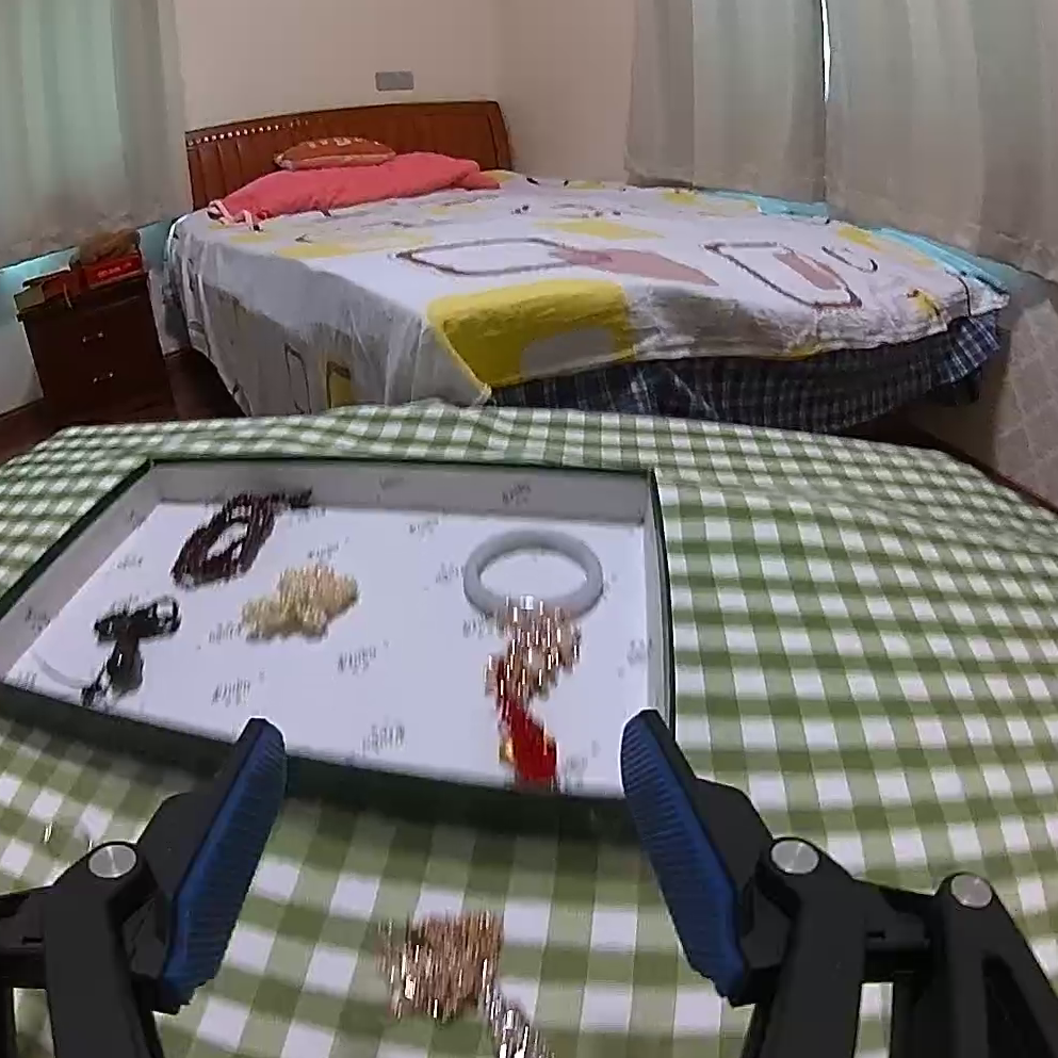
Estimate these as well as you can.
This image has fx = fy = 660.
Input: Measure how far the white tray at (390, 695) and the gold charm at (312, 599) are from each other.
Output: 6.5 cm
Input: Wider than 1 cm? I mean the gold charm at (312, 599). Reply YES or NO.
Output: YES
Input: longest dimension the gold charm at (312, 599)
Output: 5.3 cm
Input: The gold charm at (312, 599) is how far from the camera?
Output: 30.6 cm
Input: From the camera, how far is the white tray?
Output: 27.2 cm
